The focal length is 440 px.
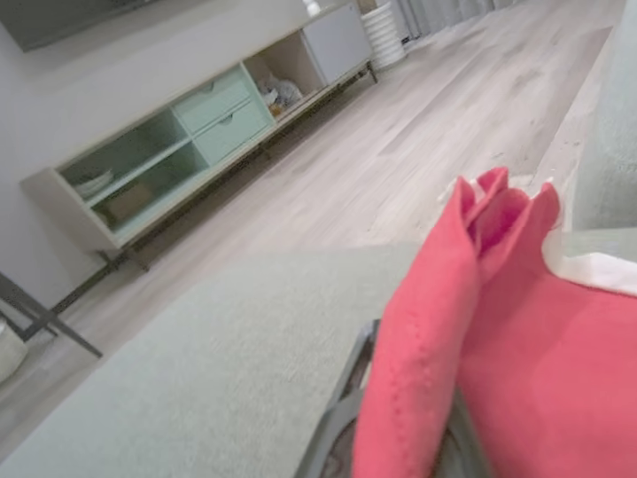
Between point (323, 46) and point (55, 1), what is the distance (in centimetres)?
123.9

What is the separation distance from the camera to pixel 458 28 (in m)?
3.273

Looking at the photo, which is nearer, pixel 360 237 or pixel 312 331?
pixel 312 331

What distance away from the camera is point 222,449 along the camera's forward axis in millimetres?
246

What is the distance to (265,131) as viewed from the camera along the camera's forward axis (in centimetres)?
232.5

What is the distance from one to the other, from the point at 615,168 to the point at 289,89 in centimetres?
244.3

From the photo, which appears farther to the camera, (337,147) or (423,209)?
(337,147)

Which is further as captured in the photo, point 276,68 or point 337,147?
point 276,68

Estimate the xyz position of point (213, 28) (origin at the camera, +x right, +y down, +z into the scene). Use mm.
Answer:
(-535, -1088, 2550)

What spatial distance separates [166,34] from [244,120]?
58.6cm

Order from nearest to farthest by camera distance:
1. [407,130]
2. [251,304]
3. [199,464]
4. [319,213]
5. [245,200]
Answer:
[199,464]
[251,304]
[319,213]
[407,130]
[245,200]

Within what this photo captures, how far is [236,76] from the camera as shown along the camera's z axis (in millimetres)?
2223

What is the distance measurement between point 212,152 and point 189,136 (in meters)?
0.118

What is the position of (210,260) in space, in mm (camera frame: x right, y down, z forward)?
(-389, 83, 1688)

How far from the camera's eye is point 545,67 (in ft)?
5.621

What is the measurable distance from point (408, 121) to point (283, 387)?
1.839 m

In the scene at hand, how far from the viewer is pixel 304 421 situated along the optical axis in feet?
0.755

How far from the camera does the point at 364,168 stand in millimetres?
1711

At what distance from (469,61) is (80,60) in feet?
5.958

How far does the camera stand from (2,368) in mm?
1629

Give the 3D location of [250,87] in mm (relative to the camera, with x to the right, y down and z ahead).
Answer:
(-311, -711, 2263)

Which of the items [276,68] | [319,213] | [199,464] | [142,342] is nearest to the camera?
[199,464]

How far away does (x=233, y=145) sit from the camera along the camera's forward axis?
86.76 inches
